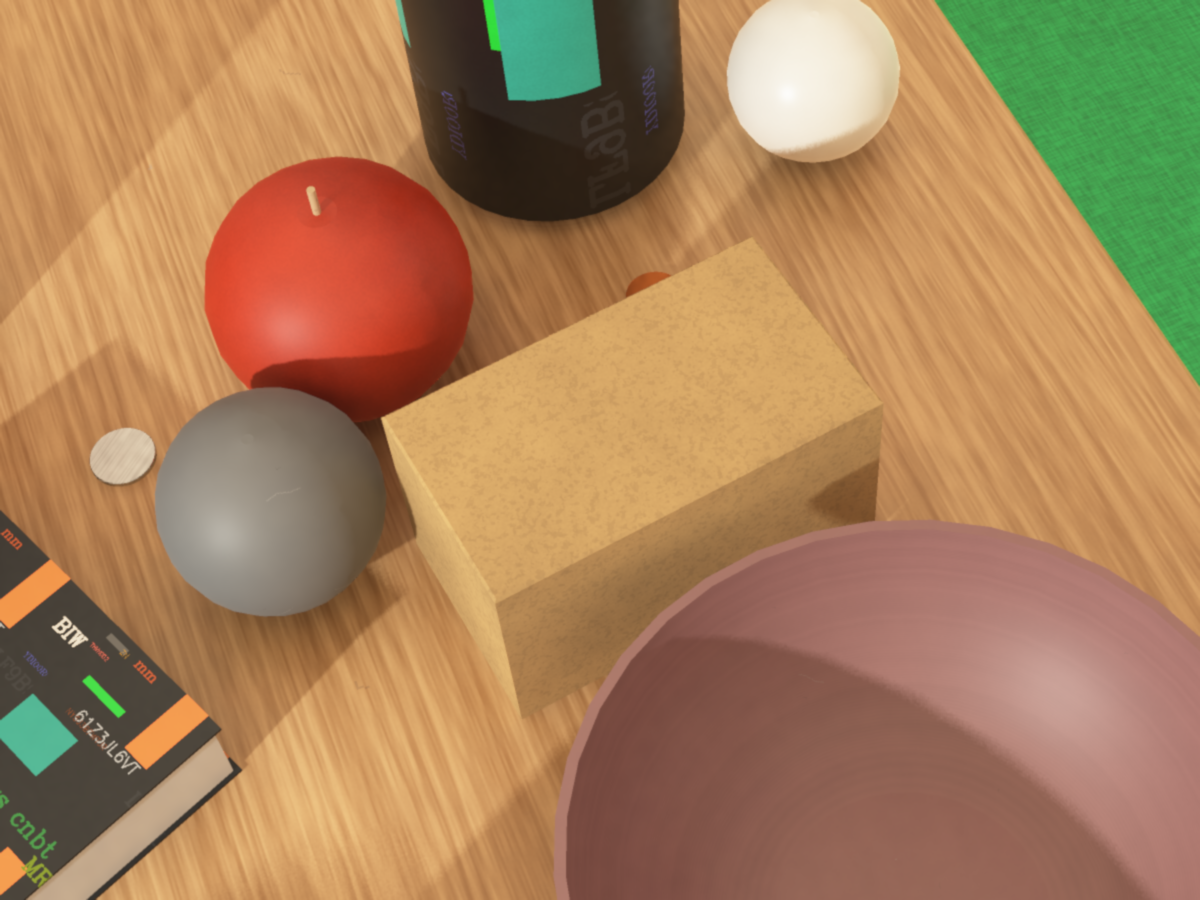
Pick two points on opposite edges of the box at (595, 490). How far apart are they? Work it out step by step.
True span ~ 13.6 cm
Edges: (437, 576), (846, 356)
Span in the image = sqrt((846 - 437)**2 + (576 - 356)**2) = 464 px
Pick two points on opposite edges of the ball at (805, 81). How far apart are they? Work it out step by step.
True span ~ 5.5 cm
Edges: (727, 81), (898, 81)
Span in the image = 898 - 727 = 171 px
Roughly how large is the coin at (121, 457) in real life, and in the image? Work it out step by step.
True span ~ 2.0 cm
Edges: (93, 471), (152, 442)
Span in the image = sqrt((152 - 93)**2 + (471 - 442)**2) = 66 px
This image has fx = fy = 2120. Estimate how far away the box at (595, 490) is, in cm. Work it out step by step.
Distance from the camera = focal length * true span / span in the image = 2120 * 13.6 / 464 = 62.1 cm
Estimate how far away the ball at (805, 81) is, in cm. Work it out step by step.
Distance from the camera = focal length * true span / span in the image = 2120 * 5.5 / 171 = 68.2 cm
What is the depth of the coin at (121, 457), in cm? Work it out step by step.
Distance from the camera = focal length * true span / span in the image = 2120 * 2.0 / 66 = 64.2 cm
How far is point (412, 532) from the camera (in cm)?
64.9
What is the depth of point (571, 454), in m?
0.58
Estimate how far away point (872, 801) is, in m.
0.59
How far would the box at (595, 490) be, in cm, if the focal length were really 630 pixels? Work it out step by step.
Distance from the camera = focal length * true span / span in the image = 630 * 13.6 / 464 = 18.5 cm
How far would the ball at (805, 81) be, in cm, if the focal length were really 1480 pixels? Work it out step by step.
Distance from the camera = focal length * true span / span in the image = 1480 * 5.5 / 171 = 47.6 cm
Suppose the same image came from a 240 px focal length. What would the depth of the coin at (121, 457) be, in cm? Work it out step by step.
Distance from the camera = focal length * true span / span in the image = 240 * 2.0 / 66 = 7.3 cm
